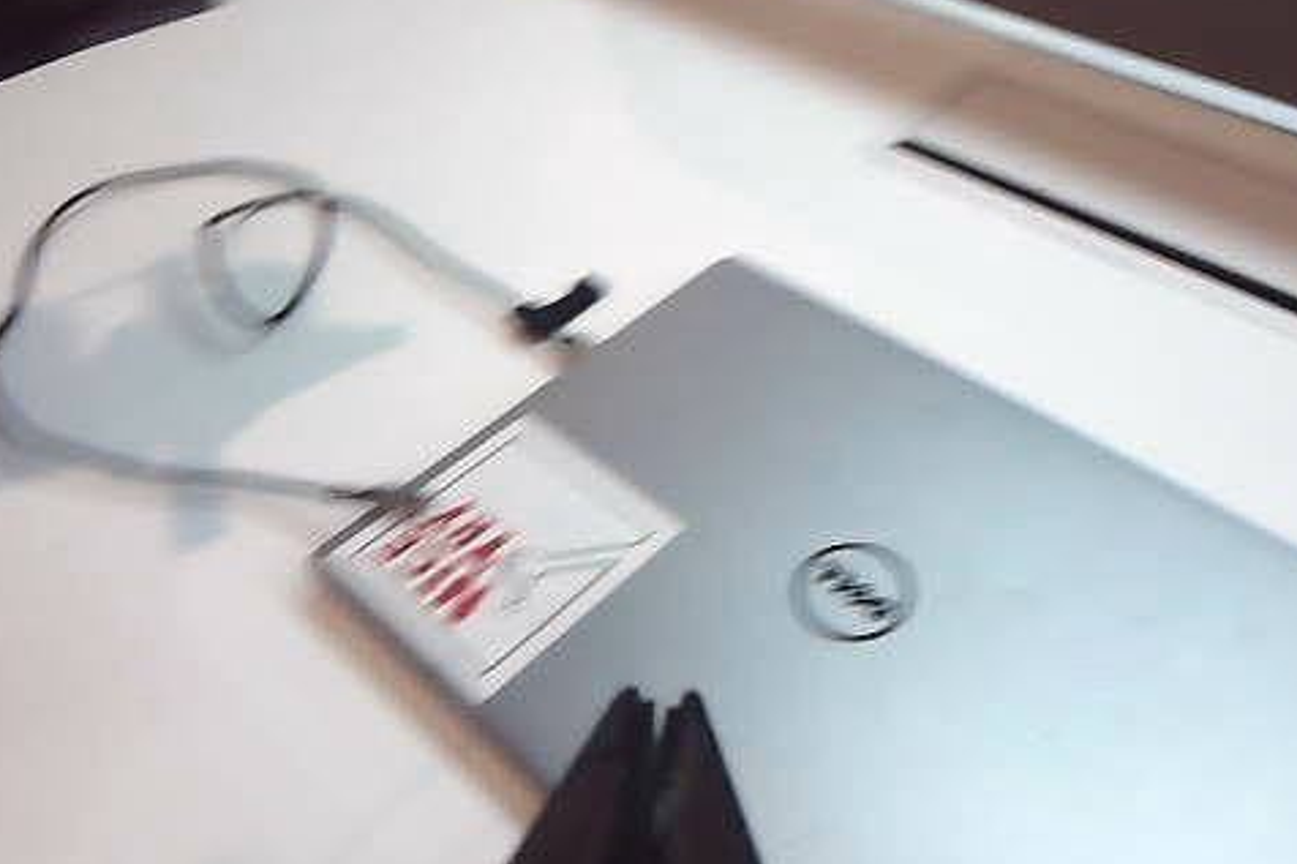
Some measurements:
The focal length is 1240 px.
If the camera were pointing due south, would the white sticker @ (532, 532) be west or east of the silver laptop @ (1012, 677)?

east

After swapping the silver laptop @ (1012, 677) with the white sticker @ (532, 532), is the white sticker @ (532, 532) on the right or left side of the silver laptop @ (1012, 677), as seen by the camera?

right

